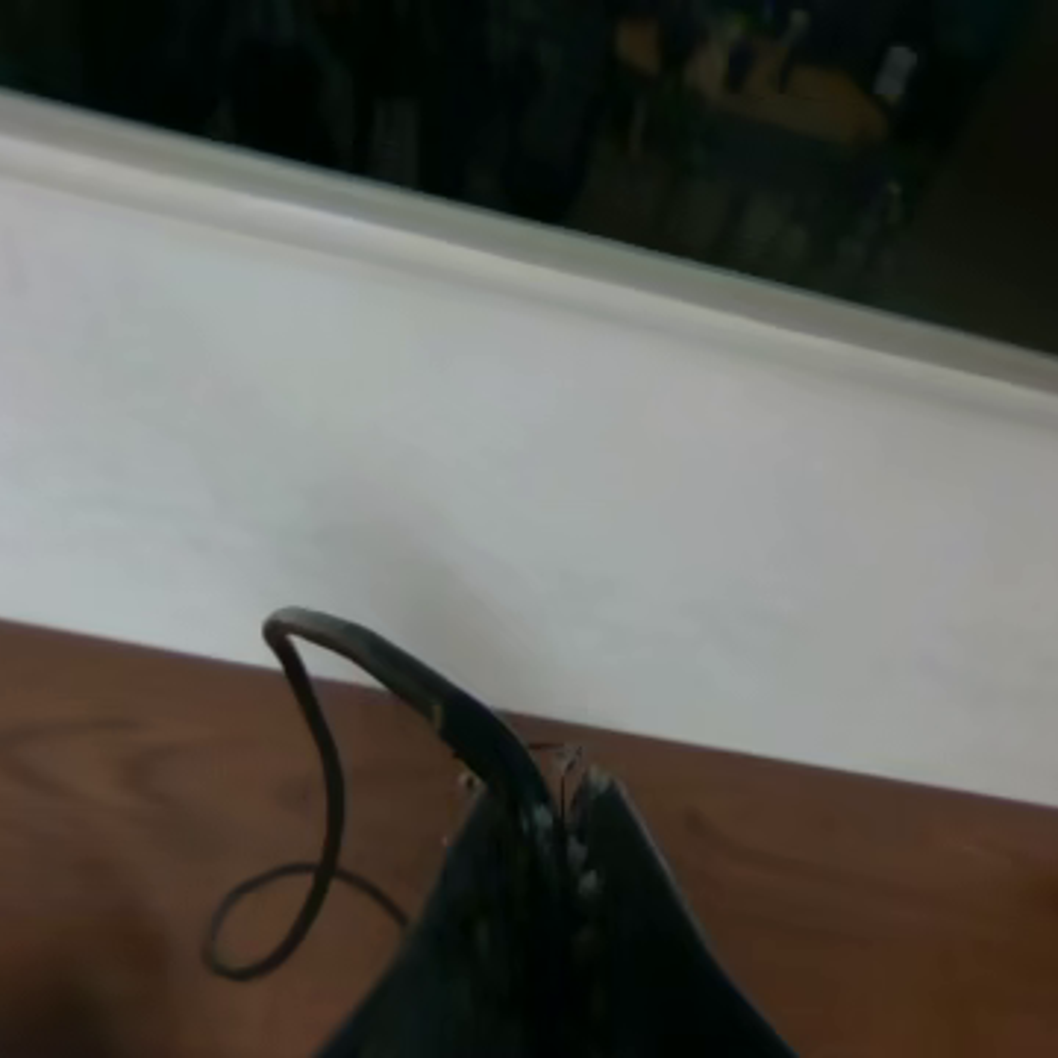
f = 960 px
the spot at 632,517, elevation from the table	22.4cm
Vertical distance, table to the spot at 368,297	33.8cm
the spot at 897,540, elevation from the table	25.1cm
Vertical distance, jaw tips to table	52.2cm
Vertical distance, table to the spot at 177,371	26.4cm
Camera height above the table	60.7cm
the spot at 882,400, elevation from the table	34.9cm
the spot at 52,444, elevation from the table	18.9cm
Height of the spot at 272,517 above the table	16.5cm
